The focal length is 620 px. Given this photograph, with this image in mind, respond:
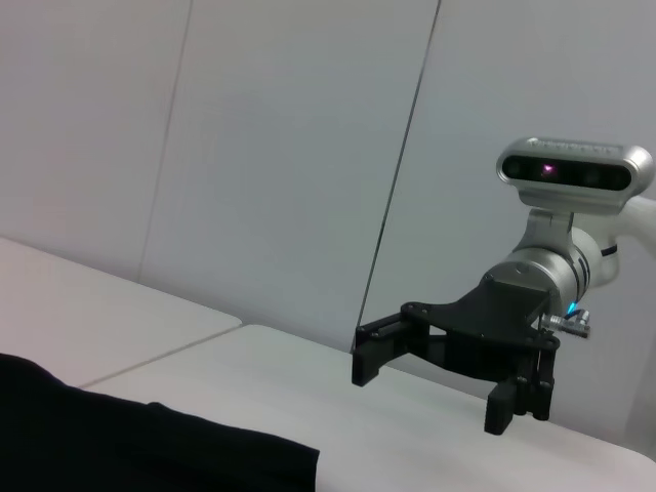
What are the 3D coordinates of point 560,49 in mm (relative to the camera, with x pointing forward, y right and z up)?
(780, 296, 247)

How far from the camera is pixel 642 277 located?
772 mm

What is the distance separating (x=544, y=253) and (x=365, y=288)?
41.7 cm

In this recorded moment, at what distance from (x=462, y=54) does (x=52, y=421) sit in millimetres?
637

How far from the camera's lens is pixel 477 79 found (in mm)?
812

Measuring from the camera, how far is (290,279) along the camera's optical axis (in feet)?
2.99

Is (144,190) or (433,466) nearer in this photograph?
(433,466)

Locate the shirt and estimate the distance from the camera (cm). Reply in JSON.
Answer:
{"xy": [124, 451], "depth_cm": 48.0}

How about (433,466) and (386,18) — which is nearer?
(433,466)

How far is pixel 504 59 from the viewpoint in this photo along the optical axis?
0.80m

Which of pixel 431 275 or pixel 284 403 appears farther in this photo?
pixel 431 275

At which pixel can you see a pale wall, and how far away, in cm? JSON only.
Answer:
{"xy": [257, 154], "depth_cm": 90.6}

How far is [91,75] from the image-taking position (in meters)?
0.97

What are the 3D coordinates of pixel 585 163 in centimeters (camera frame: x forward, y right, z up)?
(42.9, 18.0, 5.8)

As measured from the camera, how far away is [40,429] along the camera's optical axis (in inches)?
19.29

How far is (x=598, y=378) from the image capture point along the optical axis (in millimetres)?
797

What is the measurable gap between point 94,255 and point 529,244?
0.73 metres

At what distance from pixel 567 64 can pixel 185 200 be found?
559 millimetres

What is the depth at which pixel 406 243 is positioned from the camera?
85.8 centimetres
